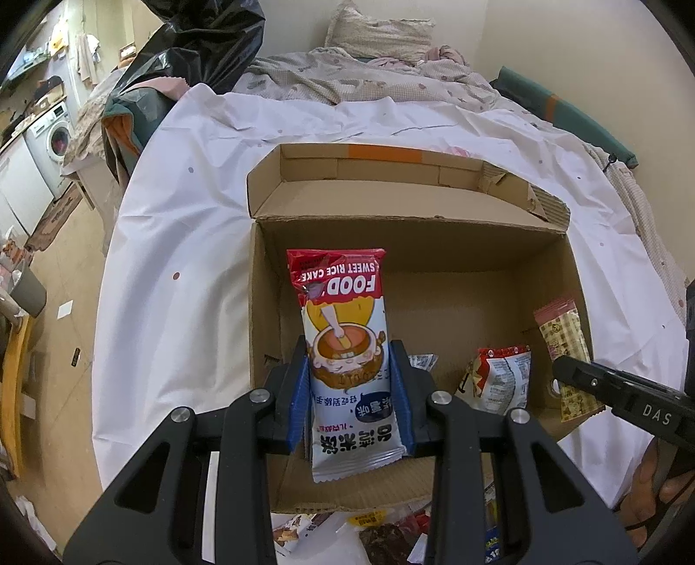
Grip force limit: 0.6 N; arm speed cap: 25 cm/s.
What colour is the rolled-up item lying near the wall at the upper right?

The rolled-up item is dark green.

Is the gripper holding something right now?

Yes, the gripper is holding a packet between its jaws.

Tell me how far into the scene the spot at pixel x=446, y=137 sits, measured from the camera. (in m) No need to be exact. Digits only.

0.55

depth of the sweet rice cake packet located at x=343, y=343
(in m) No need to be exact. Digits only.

0.10

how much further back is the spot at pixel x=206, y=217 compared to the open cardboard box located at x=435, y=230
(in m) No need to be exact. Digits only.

0.14

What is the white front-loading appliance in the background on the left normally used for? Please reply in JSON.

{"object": "washing machine", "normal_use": "washing clothes and other laundry"}

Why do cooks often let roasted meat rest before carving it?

Resting lets the juices settle back into the meat, so less runs out when it is cut.

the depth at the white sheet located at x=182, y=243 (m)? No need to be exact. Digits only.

0.30

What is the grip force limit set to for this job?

The grip force limit is set to 0.6 N.

